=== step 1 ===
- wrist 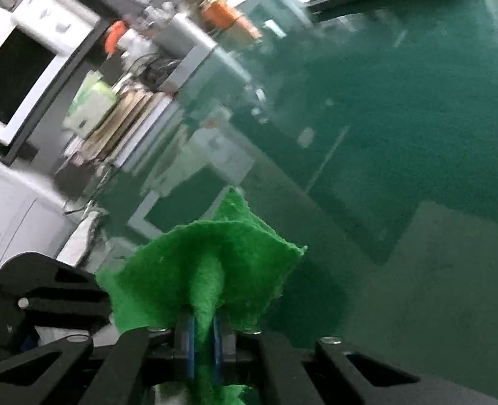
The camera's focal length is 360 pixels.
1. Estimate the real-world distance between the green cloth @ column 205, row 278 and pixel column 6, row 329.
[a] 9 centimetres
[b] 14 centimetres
[b] 14 centimetres
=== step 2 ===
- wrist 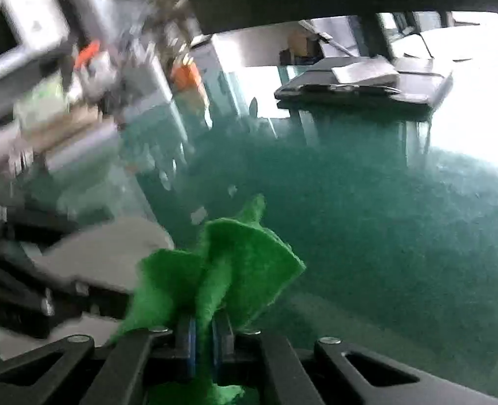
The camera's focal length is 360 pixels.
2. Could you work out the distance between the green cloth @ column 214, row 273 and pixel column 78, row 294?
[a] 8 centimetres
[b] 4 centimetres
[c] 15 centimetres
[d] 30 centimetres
[a] 8 centimetres
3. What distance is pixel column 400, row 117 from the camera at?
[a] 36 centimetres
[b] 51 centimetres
[a] 36 centimetres
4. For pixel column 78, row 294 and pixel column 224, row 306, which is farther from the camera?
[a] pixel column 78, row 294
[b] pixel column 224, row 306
[a] pixel column 78, row 294
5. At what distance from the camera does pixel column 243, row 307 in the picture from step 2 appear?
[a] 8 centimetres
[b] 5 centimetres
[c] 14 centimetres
[c] 14 centimetres
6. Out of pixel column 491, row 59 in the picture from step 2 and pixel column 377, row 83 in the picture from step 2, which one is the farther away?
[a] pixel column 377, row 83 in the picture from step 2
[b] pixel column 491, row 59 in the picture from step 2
[b] pixel column 491, row 59 in the picture from step 2
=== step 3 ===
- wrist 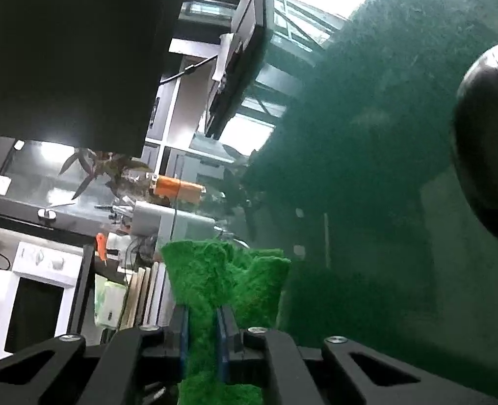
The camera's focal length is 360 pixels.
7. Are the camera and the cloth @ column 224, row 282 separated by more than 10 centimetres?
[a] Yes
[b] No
[a] Yes
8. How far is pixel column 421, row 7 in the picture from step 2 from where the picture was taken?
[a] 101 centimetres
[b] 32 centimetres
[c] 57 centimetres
[b] 32 centimetres
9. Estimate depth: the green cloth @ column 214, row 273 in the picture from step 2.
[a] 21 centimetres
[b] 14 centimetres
[b] 14 centimetres
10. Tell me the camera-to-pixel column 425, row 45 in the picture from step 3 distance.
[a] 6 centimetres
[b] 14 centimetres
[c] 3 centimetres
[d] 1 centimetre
[b] 14 centimetres
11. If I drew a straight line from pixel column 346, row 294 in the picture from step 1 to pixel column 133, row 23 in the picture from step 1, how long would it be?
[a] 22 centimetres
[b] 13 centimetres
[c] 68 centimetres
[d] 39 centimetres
[c] 68 centimetres
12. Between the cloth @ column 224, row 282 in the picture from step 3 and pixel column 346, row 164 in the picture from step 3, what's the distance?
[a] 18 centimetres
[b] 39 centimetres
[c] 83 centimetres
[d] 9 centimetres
[d] 9 centimetres
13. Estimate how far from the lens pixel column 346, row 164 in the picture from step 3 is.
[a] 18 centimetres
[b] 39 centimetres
[a] 18 centimetres
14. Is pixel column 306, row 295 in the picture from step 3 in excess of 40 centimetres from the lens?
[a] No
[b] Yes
[a] No
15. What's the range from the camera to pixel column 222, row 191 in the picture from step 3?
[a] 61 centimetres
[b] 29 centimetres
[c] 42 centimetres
[c] 42 centimetres
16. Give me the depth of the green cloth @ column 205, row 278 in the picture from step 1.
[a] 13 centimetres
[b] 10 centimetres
[a] 13 centimetres
